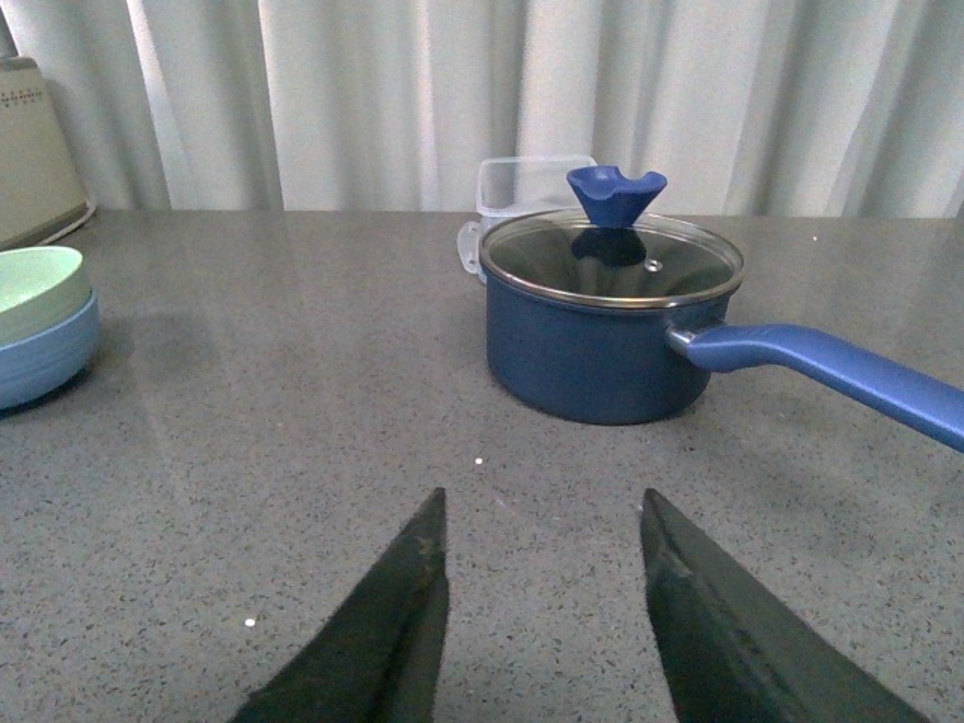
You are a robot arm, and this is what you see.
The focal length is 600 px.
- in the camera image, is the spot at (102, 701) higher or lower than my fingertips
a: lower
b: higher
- a
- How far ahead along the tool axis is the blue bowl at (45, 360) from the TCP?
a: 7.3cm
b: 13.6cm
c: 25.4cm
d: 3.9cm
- c
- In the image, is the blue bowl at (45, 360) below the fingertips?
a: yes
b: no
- b
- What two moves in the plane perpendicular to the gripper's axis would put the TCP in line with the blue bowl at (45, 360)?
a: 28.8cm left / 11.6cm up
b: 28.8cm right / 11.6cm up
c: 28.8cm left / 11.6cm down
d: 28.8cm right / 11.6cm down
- c
